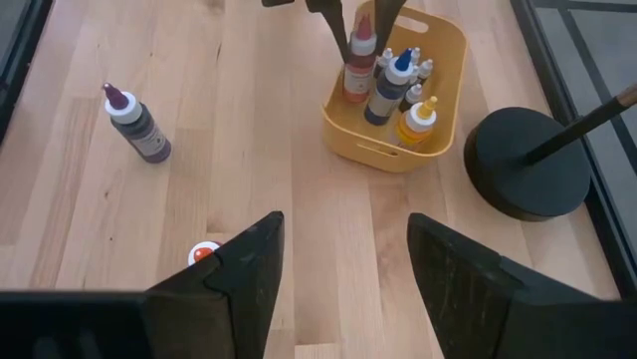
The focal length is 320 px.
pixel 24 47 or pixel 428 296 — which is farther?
pixel 24 47

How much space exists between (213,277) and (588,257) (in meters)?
0.48

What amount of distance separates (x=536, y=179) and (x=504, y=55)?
0.22 m

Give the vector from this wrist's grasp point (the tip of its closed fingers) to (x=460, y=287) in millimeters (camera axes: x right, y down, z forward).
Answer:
(24, 8, -31)

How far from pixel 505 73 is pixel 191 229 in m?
0.49

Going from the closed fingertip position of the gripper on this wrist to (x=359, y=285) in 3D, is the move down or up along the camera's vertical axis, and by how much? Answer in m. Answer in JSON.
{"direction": "down", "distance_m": 0.096}

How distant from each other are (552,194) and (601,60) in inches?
76.43

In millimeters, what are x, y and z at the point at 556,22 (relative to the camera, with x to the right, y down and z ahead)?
(1361, -886, 1810)

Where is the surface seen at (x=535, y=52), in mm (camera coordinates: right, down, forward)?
(342, -198, 499)

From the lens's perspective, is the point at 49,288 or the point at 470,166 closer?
the point at 49,288

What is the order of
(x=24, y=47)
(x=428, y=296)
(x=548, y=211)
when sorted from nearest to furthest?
1. (x=428, y=296)
2. (x=548, y=211)
3. (x=24, y=47)

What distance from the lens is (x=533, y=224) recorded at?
1.296 ft

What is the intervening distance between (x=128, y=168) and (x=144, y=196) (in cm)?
4.2

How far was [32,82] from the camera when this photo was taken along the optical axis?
398 millimetres

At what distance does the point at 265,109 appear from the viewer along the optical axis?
41.8 cm

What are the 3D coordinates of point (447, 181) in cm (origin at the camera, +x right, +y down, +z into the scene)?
(16.4, 0.4, 40.6)

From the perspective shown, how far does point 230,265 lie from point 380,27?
0.31 m

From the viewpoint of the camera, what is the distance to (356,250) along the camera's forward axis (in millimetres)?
361

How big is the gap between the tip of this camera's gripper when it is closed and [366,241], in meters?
0.27

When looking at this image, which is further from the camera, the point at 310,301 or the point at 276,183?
the point at 276,183

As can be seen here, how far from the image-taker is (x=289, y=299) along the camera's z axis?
1.097 feet

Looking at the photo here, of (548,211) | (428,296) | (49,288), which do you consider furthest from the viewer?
(548,211)

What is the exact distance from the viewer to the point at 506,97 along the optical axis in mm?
469

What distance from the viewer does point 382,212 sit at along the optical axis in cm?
38.2

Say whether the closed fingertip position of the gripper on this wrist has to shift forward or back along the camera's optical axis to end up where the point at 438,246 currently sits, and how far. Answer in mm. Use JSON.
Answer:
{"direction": "back", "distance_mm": 21}

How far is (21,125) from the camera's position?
0.38m

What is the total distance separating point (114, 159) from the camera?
372mm
